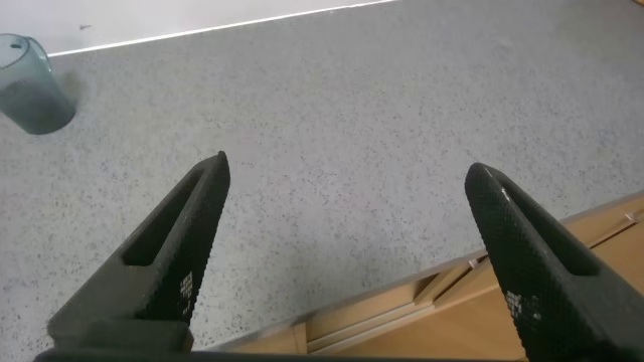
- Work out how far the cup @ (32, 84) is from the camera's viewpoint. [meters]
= 0.420
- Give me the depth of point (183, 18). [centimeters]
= 60.0
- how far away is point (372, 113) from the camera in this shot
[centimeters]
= 50.6
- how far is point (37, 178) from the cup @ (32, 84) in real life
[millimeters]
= 122
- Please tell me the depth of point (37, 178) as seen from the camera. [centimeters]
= 42.3
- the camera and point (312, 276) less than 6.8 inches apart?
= no
